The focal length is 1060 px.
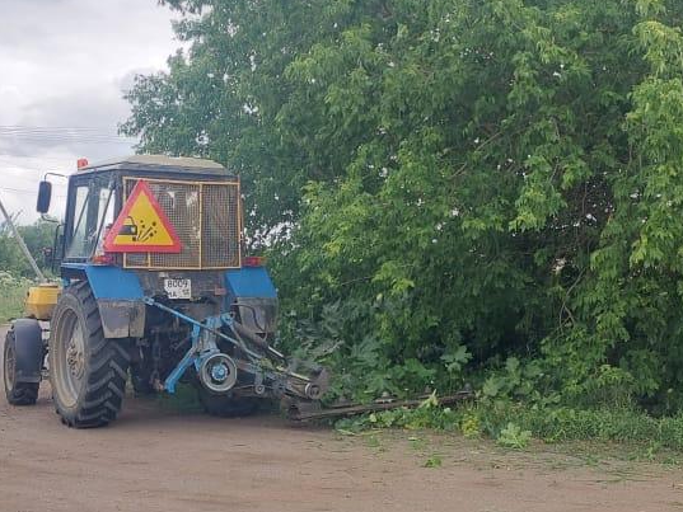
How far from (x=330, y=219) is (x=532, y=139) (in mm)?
1987

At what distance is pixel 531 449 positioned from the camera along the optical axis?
9065 millimetres

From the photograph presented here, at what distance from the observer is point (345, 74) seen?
10542 mm

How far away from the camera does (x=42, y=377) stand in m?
12.5

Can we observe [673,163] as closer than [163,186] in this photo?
Yes

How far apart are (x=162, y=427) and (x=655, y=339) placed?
4934 mm

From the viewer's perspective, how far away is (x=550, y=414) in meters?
9.57

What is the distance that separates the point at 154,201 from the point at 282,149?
6.63ft

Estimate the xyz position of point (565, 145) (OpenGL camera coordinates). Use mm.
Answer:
(1992, 984, -9354)

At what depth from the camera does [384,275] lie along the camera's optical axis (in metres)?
9.63

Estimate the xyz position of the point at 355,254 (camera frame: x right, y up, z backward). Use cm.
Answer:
(13, 1, -973)

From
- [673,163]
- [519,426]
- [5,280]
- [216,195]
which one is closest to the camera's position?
[673,163]

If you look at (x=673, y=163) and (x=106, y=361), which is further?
(x=106, y=361)

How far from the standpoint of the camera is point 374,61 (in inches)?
408

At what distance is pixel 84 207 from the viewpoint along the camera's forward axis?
466 inches

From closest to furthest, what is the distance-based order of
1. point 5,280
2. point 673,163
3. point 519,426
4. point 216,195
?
point 673,163 → point 519,426 → point 216,195 → point 5,280

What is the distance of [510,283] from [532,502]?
3655 millimetres

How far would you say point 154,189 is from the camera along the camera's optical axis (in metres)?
11.1

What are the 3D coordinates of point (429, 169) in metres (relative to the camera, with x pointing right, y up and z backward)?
(0.82, 0.80, -9.80)

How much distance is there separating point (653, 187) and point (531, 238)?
8.31 ft

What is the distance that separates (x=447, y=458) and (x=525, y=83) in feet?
10.9

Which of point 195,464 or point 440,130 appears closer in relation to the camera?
point 195,464

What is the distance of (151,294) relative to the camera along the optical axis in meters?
10.8
